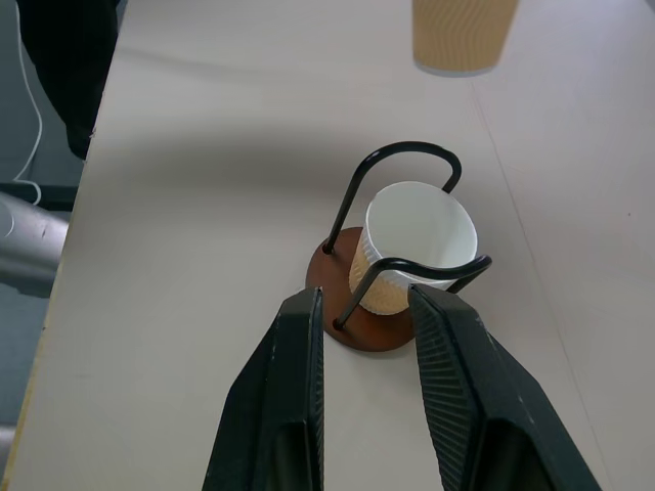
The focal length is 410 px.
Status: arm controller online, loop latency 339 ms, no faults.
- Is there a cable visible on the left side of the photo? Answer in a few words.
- Yes, there is.
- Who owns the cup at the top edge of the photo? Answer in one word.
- Unknown
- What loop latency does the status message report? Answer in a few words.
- 339 ms
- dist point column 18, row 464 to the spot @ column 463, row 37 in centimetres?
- I'd say 36.2 cm.
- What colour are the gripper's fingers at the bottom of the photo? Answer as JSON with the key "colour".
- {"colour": "black"}
